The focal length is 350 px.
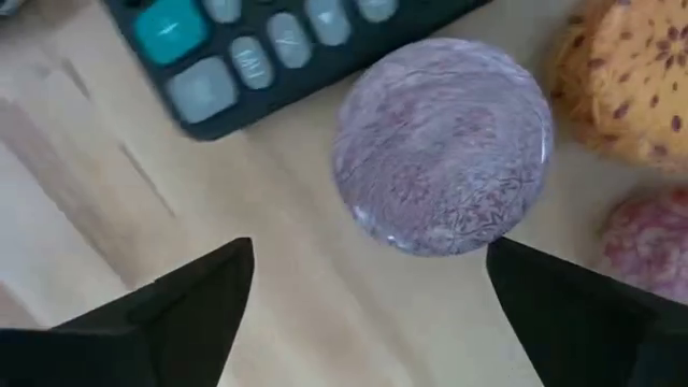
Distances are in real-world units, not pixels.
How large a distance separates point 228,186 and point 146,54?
0.284 feet

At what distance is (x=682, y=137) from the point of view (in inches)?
3.58

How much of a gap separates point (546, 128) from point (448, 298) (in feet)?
0.430

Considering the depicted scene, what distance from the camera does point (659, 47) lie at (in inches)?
3.39

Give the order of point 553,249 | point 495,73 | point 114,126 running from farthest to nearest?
point 114,126
point 553,249
point 495,73

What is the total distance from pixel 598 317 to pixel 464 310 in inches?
5.17

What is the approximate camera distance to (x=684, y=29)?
0.277 feet

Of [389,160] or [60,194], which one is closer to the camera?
[389,160]

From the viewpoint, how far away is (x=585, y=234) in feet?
0.436

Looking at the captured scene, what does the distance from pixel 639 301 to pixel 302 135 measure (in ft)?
0.477

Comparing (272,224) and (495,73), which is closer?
(495,73)

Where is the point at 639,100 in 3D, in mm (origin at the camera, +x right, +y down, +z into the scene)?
(77, -24, 89)

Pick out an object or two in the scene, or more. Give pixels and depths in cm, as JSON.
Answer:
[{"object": "calculator", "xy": [269, 48], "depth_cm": 10.9}, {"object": "pink roll", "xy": [645, 242], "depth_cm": 11.3}, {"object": "purple roll", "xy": [443, 145], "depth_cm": 8.3}, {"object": "orange roll", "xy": [630, 74], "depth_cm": 8.8}]

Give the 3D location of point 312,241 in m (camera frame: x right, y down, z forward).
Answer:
(-0.016, 0.026, 0.193)

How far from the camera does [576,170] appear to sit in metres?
0.127

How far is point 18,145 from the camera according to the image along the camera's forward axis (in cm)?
19.3

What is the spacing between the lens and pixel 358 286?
0.198 metres

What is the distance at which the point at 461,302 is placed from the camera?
19.0 cm
